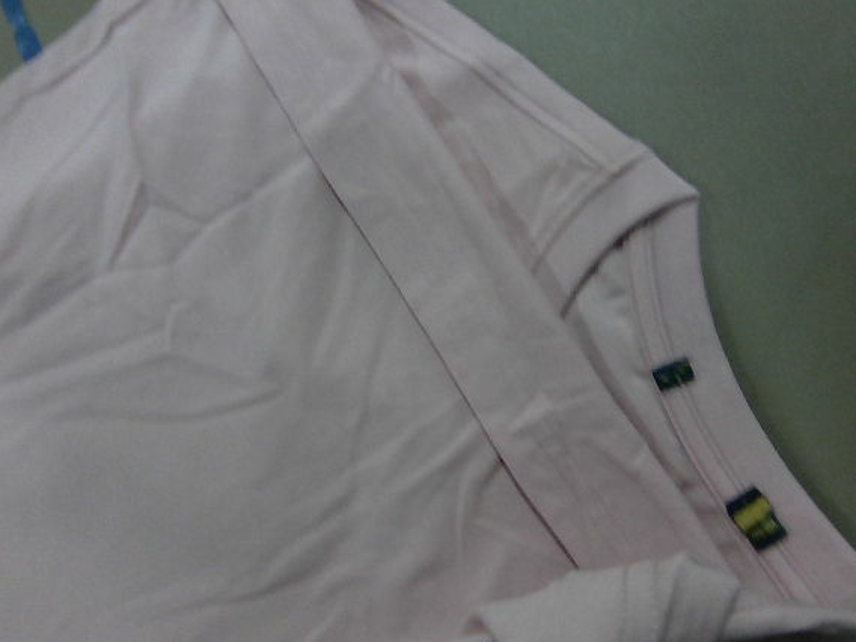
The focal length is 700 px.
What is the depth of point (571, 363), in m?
0.229
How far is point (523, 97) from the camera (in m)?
0.244
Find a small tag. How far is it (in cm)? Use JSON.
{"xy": [751, 511], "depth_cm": 21.8}
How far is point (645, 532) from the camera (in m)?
0.221
